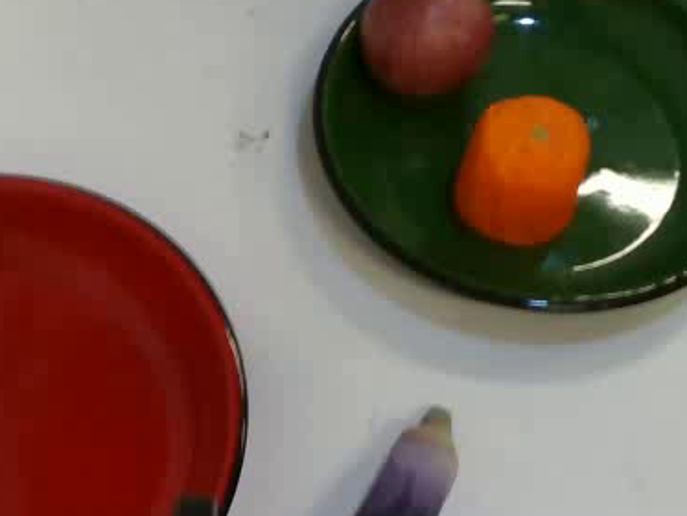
**How long would a straight line from the green plate located at (x=660, y=93) to point (x=181, y=203) be? (in inches)**
approx. 10.2in

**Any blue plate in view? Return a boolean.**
false

**distance camera the red plate located at (x=54, y=443)
(in inches)**
approx. 19.1in

